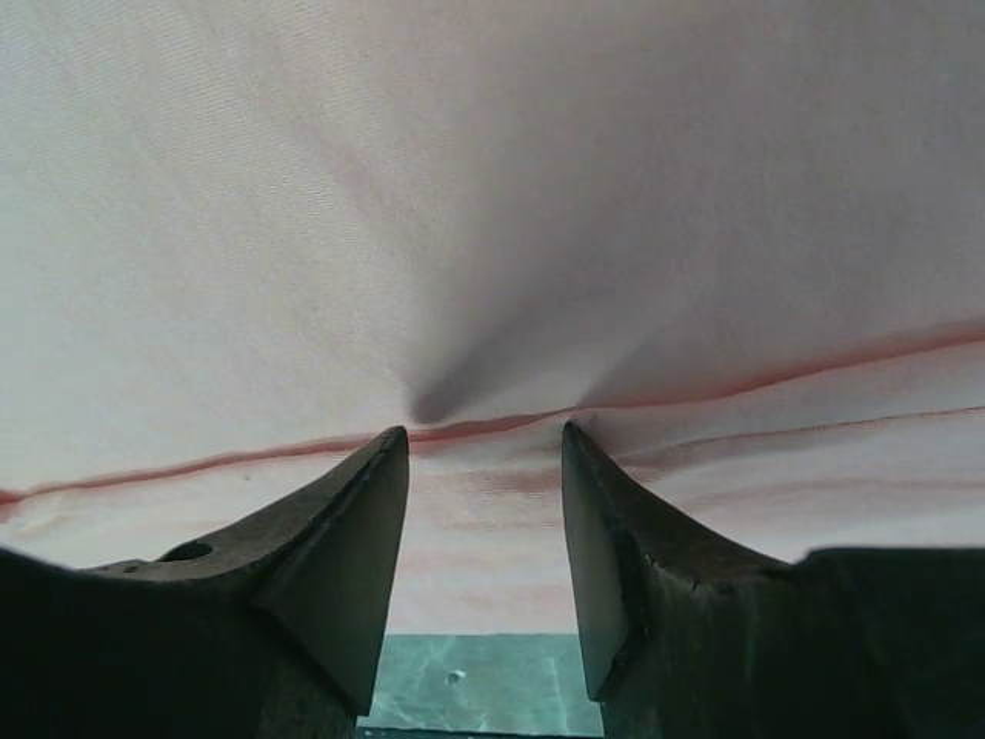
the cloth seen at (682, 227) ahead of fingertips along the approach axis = 5 millimetres
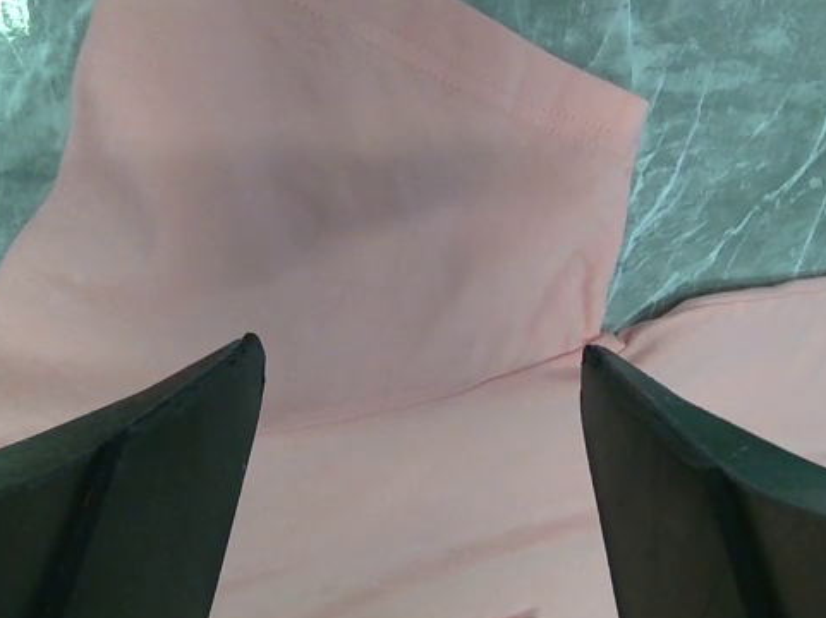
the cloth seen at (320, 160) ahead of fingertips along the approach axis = 79 millimetres
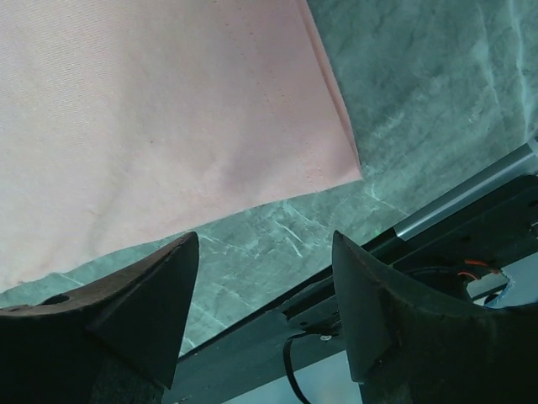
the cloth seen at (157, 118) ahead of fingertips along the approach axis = 39 millimetres
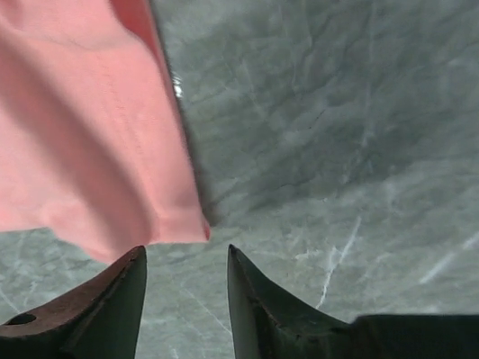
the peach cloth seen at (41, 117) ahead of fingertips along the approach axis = 30 millimetres
